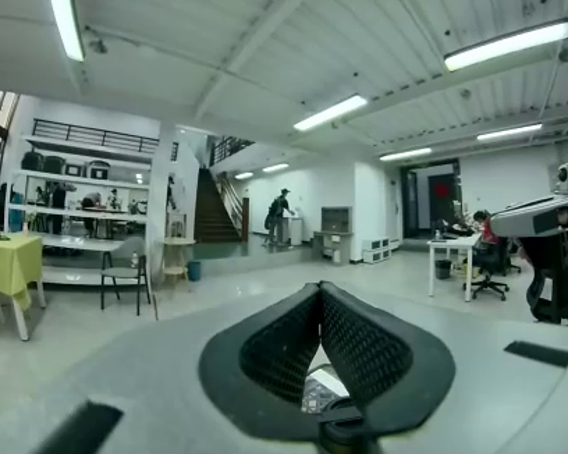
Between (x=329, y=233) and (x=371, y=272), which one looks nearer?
(x=371, y=272)

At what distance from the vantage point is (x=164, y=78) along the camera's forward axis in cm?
227.1

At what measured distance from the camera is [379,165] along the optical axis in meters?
4.955

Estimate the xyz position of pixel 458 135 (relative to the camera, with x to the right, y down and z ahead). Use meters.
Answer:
(3.474, -1.685, 3.057)

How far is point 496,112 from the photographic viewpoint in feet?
7.220

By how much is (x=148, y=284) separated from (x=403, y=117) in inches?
187.41

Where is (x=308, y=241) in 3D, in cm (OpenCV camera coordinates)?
(63.2, 39.1, 555.4)

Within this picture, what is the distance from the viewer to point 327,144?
4.668 metres

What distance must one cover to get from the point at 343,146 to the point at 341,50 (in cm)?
297.1

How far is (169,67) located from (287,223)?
13.636 feet

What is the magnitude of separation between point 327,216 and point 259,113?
2820 mm

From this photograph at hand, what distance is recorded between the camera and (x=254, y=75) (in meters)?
2.239

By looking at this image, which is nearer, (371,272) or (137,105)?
(137,105)

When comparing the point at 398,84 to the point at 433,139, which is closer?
the point at 398,84

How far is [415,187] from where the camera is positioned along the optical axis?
542.0 centimetres

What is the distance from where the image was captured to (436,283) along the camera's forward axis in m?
2.888

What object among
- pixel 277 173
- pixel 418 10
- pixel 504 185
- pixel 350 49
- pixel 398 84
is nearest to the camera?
pixel 418 10

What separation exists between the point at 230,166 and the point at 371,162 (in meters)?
3.668

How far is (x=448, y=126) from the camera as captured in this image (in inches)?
120.91

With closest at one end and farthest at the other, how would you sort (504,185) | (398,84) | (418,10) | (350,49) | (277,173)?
(418,10) < (350,49) < (398,84) < (504,185) < (277,173)

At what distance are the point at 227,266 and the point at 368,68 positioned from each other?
3.828 meters

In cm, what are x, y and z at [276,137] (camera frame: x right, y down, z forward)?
(-19.3, -186.9, 414.9)

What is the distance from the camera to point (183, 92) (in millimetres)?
2654
